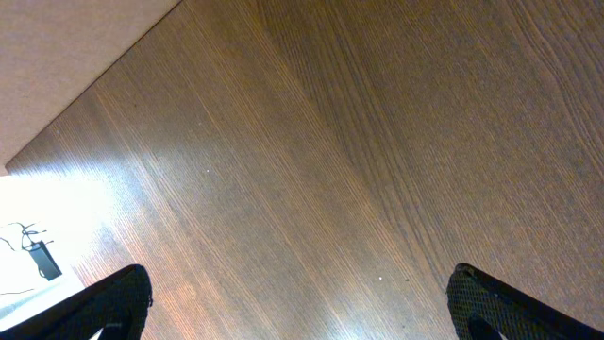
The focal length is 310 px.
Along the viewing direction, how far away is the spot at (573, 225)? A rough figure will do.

The camera is 26 centimetres from the spot at (573, 225).

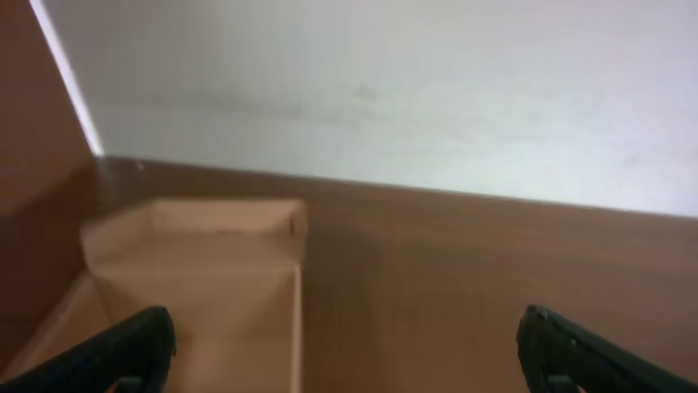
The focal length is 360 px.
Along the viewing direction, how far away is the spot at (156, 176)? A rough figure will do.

The camera is 64 centimetres from the spot at (156, 176).

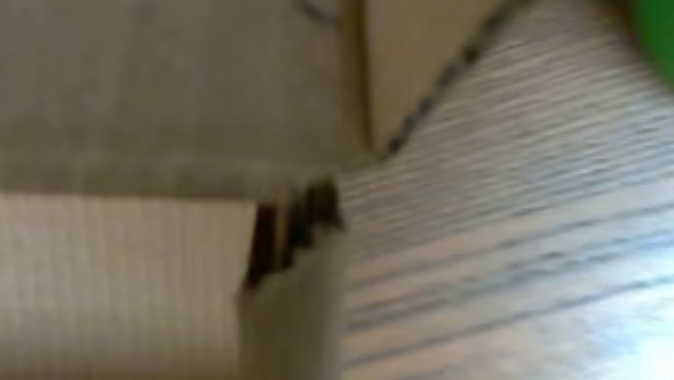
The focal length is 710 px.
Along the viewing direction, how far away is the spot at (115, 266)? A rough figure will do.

The camera is 18 centimetres from the spot at (115, 266).

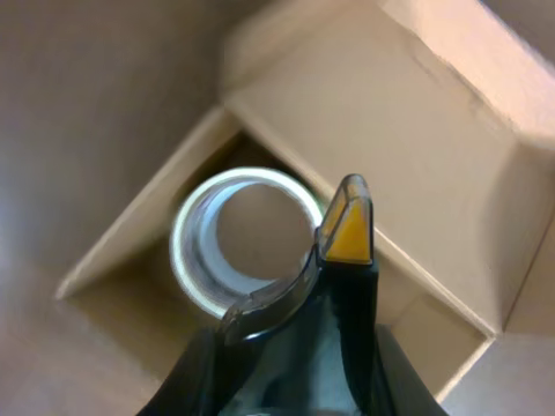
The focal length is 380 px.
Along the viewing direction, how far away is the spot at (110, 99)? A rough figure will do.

The camera is 30 centimetres from the spot at (110, 99).

